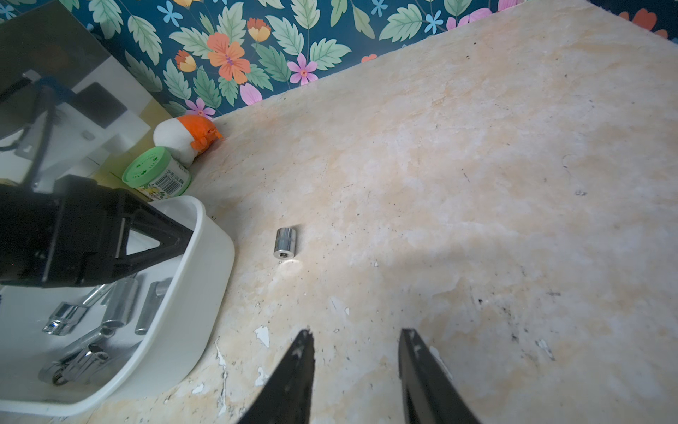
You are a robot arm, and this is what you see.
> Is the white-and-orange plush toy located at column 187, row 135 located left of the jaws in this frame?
yes
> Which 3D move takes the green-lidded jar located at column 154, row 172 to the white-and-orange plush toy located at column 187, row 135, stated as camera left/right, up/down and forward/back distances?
16 mm right, 61 mm up, 46 mm forward
